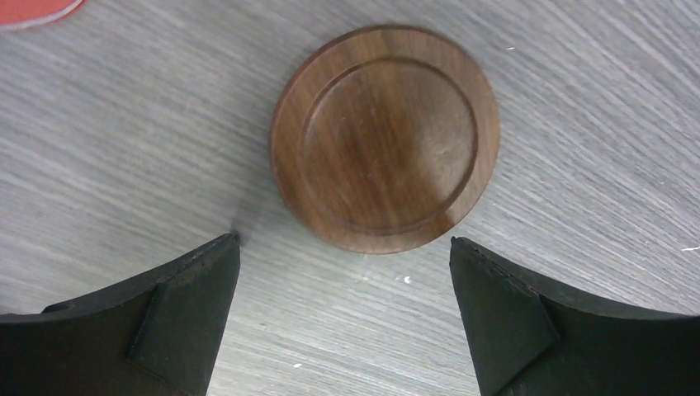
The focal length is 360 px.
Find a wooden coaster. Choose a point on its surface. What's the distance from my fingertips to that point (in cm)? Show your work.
Where the fingertips would meet: pixel (343, 243), depth ≈ 14.9 cm
Wooden coaster: pixel (385, 131), depth ≈ 13.5 cm
Forward = object depth - fingertip depth = 13.5 - 14.9 = -1.4 cm
Right of the fingertips ≈ 1.6 cm
Down from the fingertips ≈ -4.4 cm
Total distance = √(forward² + right² + down²) = √((-1.4)² + 1.6² + (-4.4)²) = 4.9 cm
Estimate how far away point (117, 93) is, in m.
0.12
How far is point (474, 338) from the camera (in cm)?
12.1
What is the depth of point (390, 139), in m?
0.14
